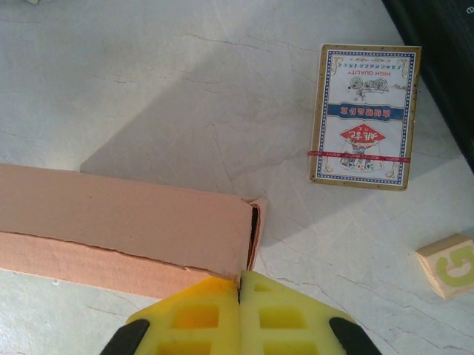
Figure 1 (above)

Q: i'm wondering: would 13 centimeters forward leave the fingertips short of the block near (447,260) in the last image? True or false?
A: False.
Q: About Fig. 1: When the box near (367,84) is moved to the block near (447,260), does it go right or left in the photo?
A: right
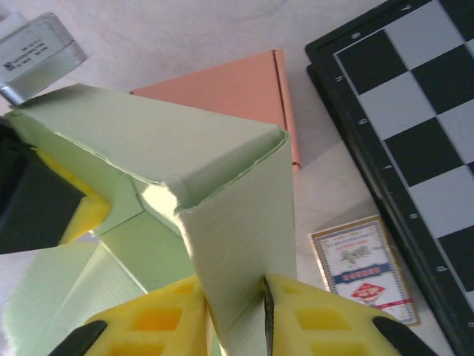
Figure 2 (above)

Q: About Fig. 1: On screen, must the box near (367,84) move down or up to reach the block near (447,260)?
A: down
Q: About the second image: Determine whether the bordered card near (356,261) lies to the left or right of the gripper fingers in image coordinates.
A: right
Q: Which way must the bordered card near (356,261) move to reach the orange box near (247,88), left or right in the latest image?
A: left
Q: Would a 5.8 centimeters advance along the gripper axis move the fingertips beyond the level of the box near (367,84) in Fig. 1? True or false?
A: False.
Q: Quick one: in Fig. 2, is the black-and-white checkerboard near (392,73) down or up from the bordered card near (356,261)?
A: up
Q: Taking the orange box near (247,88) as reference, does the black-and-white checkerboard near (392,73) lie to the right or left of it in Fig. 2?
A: right
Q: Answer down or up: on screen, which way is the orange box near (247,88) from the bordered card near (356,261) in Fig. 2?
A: up
